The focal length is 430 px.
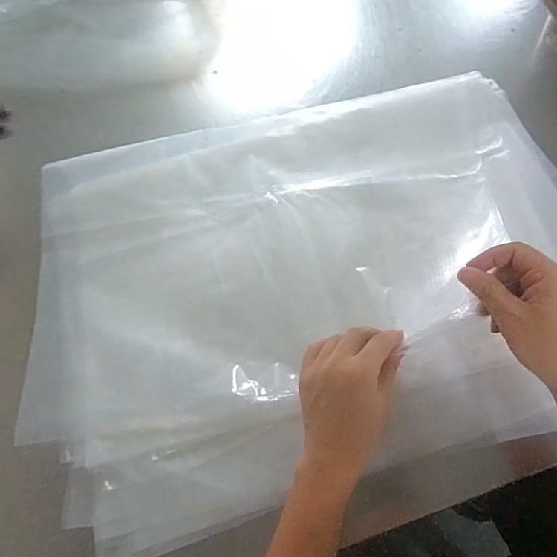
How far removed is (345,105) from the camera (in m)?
0.61

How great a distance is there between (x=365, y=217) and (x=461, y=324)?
181 mm

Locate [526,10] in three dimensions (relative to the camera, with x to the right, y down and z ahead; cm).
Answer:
(39.4, -42.3, 65.8)

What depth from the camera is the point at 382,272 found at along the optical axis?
494mm

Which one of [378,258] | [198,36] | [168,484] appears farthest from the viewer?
[198,36]

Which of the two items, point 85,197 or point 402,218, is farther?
point 85,197

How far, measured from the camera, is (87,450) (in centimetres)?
48.2

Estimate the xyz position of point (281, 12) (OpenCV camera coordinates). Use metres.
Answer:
(0.015, -0.499, 0.877)

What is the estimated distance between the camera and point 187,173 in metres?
0.62

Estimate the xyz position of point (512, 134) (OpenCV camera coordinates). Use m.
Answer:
(0.314, -0.191, 0.547)

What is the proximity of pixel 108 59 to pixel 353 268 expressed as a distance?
0.61 metres

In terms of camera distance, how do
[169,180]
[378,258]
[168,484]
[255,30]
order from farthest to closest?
[255,30] → [169,180] → [378,258] → [168,484]

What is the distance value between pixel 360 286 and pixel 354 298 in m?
0.02

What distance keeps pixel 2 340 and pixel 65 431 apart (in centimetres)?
19.8

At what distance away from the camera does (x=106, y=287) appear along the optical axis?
567mm

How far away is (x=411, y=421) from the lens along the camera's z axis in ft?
1.39

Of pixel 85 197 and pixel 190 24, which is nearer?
pixel 85 197

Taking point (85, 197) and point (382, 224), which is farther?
point (85, 197)

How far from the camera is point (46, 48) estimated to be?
2.940ft

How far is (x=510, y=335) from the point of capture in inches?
12.96

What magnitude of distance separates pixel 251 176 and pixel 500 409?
1.375ft

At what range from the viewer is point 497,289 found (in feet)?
1.10

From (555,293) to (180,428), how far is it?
1.275 ft
